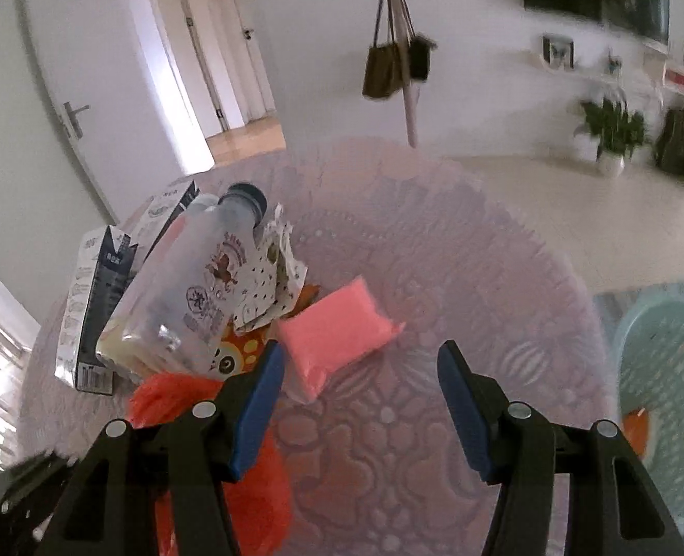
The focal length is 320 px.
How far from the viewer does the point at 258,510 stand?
93 millimetres

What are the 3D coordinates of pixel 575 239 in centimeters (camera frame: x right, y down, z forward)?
(99.8, -16.2, 109.3)

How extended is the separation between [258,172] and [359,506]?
1.138ft

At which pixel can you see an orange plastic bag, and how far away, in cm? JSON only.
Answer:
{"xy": [239, 494], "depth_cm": 9.5}

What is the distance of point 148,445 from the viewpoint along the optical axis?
0.067 m

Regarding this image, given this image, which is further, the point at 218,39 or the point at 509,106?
the point at 218,39

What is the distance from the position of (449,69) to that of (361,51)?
0.451 metres

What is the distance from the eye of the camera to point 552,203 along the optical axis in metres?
1.258

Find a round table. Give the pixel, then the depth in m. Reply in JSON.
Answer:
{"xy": [467, 265], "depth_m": 0.202}

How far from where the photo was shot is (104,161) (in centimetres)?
115.7

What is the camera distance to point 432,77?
133.4cm

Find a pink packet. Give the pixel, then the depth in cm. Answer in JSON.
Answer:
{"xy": [336, 336], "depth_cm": 16.3}

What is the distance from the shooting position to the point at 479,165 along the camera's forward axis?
1559 millimetres

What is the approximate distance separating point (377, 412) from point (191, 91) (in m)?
3.308

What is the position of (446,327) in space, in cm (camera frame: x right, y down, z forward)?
(6.0, 2.9, 17.8)

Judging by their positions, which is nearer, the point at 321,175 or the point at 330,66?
the point at 321,175

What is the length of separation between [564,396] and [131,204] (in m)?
1.824

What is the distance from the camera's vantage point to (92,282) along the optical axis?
18.8 centimetres

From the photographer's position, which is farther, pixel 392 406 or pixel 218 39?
pixel 218 39

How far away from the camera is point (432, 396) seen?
0.503 feet
